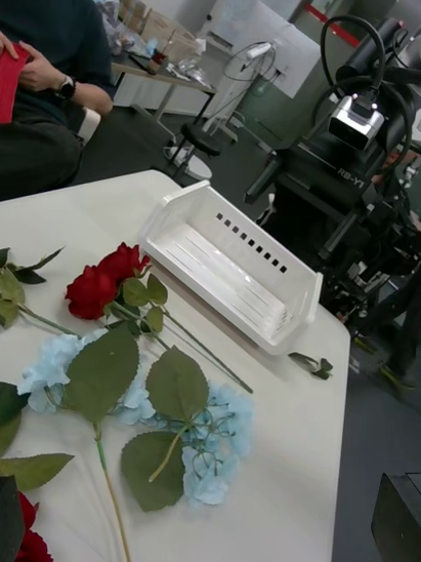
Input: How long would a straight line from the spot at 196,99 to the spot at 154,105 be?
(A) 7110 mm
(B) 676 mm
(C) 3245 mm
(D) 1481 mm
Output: (B)
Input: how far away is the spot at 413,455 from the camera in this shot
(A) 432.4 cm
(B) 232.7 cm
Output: (B)
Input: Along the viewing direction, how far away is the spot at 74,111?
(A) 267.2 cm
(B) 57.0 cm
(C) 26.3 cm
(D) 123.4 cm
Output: (D)
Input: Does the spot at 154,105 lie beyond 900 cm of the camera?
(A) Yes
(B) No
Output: (B)
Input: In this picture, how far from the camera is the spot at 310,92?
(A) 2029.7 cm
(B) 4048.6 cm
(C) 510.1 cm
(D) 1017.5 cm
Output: (C)
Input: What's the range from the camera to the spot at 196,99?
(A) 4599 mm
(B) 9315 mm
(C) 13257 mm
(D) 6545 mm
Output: (A)
